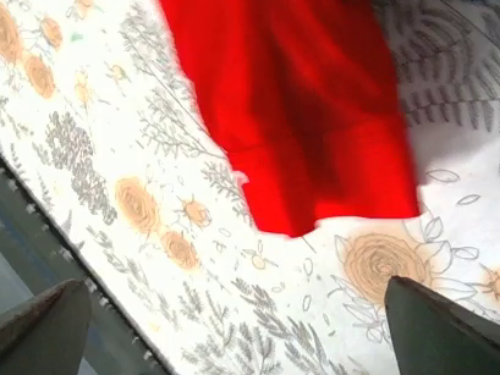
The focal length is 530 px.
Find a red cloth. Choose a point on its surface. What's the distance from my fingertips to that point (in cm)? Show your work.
Where the fingertips would meet: at (236, 291), depth: about 14.9 cm
Red cloth: at (283, 51), depth: about 16.7 cm
Ahead = object depth - fingertip depth = 16.7 - 14.9 = 1.8 cm
Right of the fingertips: about 1.4 cm
Down from the fingertips: about -7.3 cm
Straight-line distance = sqrt(ahead^2 + right^2 + down^2) = sqrt(1.8^2 + 1.4^2 + (-7.3)^2) = 7.6 cm
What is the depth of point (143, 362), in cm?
44.4
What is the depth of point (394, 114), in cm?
17.1
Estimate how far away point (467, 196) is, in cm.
20.4
